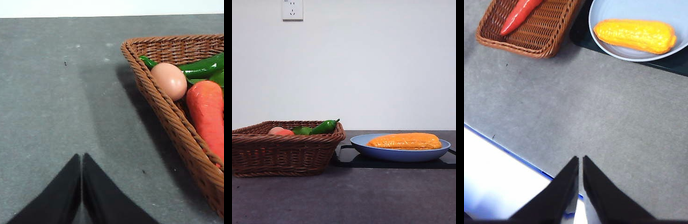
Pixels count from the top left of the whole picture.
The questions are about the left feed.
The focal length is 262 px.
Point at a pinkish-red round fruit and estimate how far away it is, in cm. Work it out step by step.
Pixel: (169, 80)
Edges: (156, 65), (185, 93)
Apparent span = sqrt((185 - 156)**2 + (93 - 65)**2) = 40 px
Real span ~ 5.3 cm
Depth = focal length * real span / apparent span = 262 * 5.3 / 40 = 34.7 cm
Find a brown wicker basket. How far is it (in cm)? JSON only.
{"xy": [170, 115], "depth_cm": 24.7}
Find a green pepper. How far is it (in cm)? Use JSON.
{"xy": [222, 61], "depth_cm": 37.1}
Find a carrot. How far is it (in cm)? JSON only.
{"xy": [209, 117], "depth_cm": 27.6}
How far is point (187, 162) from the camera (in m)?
0.255
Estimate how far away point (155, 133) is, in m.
0.319
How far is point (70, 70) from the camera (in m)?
0.453
